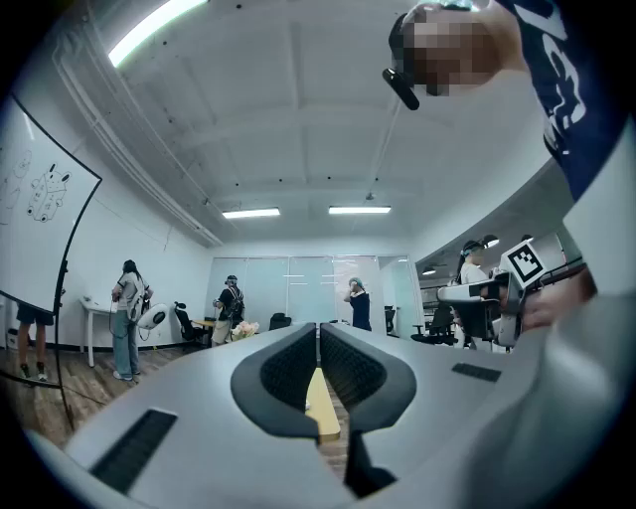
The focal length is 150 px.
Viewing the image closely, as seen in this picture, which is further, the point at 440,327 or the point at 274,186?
the point at 274,186

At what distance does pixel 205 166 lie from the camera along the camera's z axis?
104.64 inches

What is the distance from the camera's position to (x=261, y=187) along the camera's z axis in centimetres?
342.4

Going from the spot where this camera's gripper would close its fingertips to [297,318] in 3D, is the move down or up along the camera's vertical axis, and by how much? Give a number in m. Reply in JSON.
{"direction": "down", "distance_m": 1.499}

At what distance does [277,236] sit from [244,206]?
1.254m

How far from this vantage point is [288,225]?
4.238 meters

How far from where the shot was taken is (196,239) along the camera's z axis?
11.347 ft

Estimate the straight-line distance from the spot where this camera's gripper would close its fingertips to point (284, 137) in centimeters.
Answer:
318.6

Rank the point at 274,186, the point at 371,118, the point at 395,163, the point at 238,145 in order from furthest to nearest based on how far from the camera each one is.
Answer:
the point at 274,186, the point at 395,163, the point at 238,145, the point at 371,118

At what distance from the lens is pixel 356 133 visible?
231.0 centimetres

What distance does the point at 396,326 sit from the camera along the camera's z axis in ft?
13.615

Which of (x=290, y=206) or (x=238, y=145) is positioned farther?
(x=290, y=206)

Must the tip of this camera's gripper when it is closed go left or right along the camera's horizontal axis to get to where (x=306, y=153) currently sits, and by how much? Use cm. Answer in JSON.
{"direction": "left", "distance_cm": 22.9}

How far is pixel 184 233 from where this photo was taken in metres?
3.042

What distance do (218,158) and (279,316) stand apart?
3703 millimetres

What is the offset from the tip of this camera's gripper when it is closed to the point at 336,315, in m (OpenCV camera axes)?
(0.425, 1.429, 3.166)

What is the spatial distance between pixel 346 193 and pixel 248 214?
2.288 meters

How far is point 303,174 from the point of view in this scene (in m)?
3.136

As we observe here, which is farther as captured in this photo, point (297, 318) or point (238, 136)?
point (297, 318)

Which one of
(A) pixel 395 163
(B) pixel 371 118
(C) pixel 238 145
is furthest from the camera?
(A) pixel 395 163

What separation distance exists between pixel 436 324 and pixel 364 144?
4.013 m

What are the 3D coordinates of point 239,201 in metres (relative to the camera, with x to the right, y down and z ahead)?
(-2.047, -1.324, 3.597)

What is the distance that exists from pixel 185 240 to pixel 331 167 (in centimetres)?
397.5

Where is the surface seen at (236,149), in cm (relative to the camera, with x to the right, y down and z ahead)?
(-163.8, -204.9, 245.6)

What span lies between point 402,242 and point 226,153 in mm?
4942

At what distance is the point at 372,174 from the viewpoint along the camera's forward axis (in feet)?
10.421

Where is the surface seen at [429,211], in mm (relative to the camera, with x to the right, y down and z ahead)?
(2768, -991, 3133)
